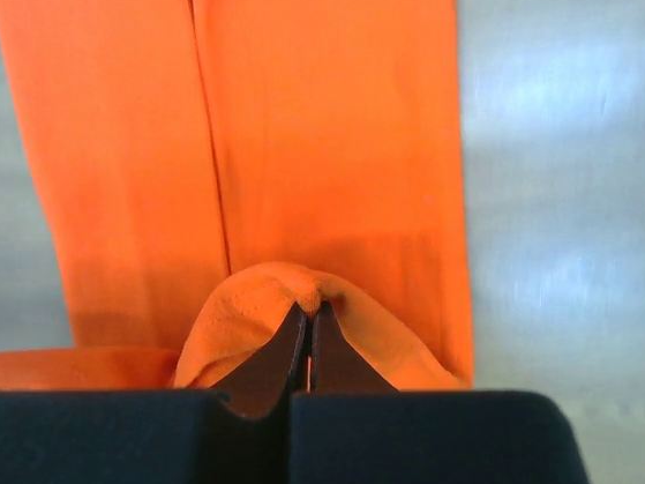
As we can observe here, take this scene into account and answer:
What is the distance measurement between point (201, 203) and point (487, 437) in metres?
0.207

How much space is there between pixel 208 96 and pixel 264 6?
4.6 cm

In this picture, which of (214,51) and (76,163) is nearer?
(214,51)

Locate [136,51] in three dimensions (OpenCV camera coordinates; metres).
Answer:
(-0.087, -0.089, 0.215)

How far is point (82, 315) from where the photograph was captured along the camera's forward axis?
0.251 metres

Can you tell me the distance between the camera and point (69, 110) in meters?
0.227

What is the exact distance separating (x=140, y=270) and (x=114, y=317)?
0.107 ft

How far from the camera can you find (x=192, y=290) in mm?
232

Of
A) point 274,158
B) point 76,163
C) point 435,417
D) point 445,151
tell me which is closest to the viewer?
point 435,417

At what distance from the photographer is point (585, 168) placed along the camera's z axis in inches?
7.38

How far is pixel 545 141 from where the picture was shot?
0.619ft

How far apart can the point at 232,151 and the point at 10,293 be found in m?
0.164

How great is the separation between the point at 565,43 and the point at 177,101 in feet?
0.558

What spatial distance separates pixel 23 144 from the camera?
0.239 meters

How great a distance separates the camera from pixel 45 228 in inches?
9.76

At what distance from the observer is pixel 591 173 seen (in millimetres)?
188

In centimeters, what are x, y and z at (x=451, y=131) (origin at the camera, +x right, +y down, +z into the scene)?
(5.4, -4.6, 18.9)

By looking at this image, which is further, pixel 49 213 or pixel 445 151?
pixel 49 213

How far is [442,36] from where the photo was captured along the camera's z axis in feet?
0.611

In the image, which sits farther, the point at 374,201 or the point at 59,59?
the point at 59,59

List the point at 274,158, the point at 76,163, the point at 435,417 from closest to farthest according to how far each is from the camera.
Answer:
the point at 435,417, the point at 274,158, the point at 76,163

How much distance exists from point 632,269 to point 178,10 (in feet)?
0.761

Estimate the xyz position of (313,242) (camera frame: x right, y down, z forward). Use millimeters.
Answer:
(-4, 0, 215)
